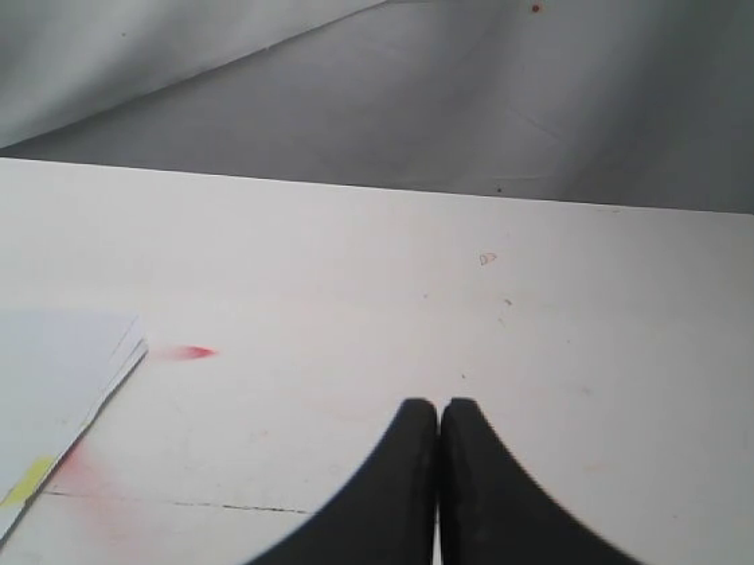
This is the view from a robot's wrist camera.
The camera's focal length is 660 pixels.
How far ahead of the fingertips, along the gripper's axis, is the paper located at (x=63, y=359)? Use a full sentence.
Measured along the approach axis, the fingertips are short of the paper located at (x=63, y=359) by 275 millimeters.
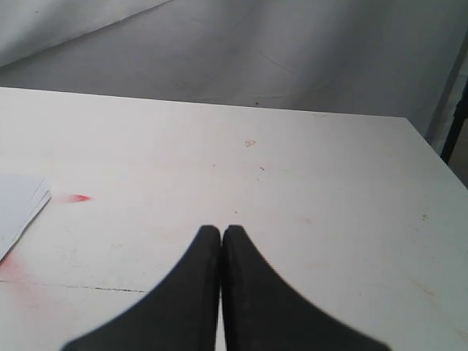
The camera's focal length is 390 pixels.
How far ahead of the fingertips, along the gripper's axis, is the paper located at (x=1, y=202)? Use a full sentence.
Measured along the approach axis, the fingertips are short of the paper located at (x=1, y=202) by 275 millimeters.
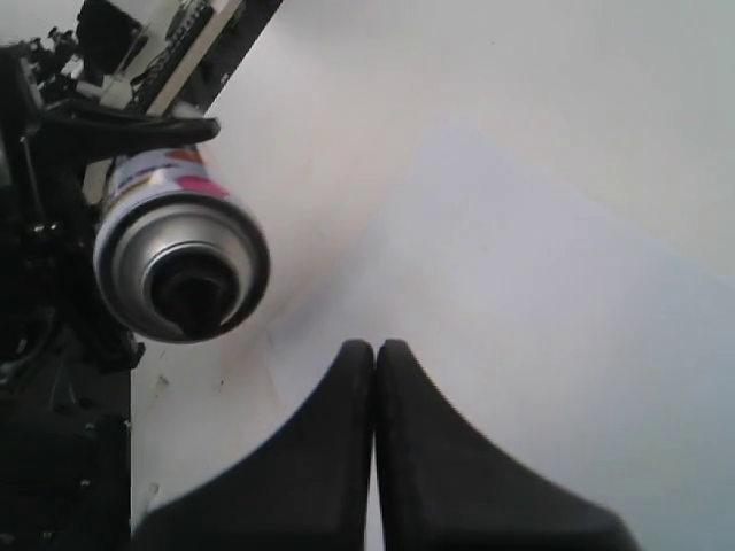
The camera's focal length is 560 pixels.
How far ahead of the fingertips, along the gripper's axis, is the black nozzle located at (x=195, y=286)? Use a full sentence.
Measured along the approach axis, the fingertips are short of the black nozzle located at (x=195, y=286) by 80 millimeters.
